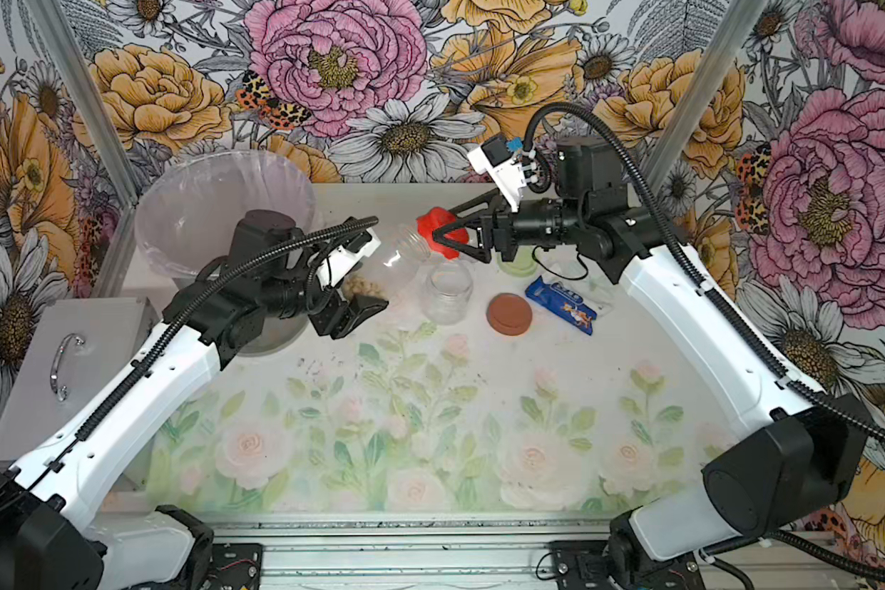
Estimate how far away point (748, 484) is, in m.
0.44
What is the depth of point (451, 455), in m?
0.86
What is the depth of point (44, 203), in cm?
94.9
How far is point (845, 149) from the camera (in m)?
0.76
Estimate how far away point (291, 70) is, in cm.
104.6
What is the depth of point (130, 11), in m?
0.95
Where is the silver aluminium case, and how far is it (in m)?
(70, 342), 0.777 m
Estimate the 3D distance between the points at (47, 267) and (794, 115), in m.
1.26
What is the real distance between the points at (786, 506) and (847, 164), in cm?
56.4
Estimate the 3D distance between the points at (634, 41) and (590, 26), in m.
0.09
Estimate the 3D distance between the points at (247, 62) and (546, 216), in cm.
66.2
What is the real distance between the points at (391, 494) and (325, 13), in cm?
80.6
